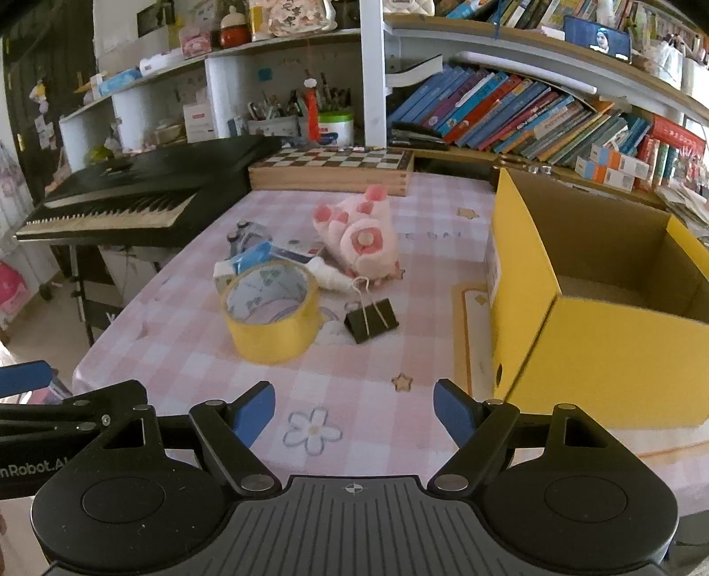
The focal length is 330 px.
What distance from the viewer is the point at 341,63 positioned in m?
0.721

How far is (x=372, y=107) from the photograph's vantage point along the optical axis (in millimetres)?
558

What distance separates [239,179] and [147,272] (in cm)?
78.2

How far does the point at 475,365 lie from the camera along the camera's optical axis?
25.6 cm

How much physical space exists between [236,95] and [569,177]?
854mm

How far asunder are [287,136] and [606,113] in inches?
30.90

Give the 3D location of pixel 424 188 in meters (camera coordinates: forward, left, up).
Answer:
(0.549, -0.121, 0.209)

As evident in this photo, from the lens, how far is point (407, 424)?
0.220 m

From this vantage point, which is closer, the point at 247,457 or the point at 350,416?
the point at 247,457

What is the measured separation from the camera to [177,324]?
30.2 cm

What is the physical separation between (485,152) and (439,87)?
17.6cm

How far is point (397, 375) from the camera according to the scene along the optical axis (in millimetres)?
252

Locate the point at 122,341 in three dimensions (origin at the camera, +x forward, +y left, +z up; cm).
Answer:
(28.5, 24.6, -3.6)

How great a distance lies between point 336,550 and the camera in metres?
0.039

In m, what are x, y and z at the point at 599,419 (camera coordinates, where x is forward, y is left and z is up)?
(0.187, -0.181, -0.084)

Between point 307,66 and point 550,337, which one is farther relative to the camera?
point 307,66

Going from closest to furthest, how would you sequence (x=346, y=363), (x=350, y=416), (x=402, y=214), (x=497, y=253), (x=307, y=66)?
(x=350, y=416)
(x=346, y=363)
(x=497, y=253)
(x=402, y=214)
(x=307, y=66)

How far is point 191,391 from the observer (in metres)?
0.242

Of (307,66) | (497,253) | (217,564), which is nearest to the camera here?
(217,564)

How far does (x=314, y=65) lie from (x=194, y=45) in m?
0.343

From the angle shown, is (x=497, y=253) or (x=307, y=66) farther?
(x=307, y=66)

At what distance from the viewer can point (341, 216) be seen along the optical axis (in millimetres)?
324

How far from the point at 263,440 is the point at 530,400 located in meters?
0.183
